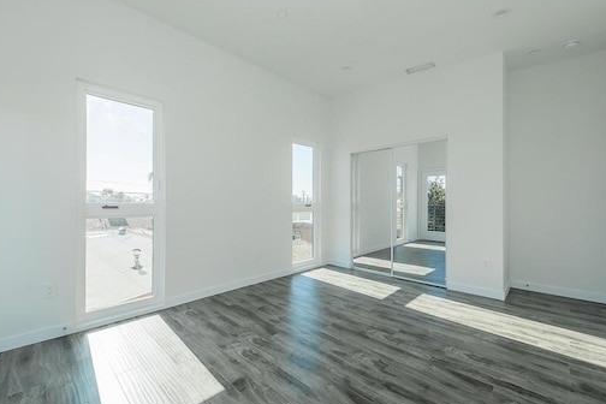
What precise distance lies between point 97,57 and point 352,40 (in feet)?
9.35

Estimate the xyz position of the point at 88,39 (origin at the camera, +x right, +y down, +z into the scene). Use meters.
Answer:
(-2.11, -1.59, 2.84)

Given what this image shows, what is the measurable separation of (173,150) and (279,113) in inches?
78.4

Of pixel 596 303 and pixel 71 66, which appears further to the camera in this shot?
pixel 596 303

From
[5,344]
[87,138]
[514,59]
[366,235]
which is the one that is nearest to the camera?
[5,344]

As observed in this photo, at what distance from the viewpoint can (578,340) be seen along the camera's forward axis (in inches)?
111

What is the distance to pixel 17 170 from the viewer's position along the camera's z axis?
7.89 feet

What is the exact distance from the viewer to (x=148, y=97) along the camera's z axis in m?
3.28

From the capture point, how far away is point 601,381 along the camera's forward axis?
7.15ft

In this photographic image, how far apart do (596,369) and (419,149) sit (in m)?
3.31

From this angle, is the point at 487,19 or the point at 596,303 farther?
the point at 596,303

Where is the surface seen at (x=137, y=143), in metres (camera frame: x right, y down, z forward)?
(-1.86, -0.65, 3.25)

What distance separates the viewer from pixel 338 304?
3.60 metres

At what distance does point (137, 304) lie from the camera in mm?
3177

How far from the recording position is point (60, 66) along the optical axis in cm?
266

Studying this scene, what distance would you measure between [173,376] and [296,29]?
3.68m

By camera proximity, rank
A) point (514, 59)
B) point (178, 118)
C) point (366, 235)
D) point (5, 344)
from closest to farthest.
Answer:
point (5, 344) → point (178, 118) → point (514, 59) → point (366, 235)

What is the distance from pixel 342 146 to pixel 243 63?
7.55 feet

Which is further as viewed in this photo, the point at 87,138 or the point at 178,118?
the point at 178,118

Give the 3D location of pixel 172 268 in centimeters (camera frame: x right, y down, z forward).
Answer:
(-155, 79, 343)

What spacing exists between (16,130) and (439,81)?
16.4 ft

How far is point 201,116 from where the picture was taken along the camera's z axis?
3.77 m

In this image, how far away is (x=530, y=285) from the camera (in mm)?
4406
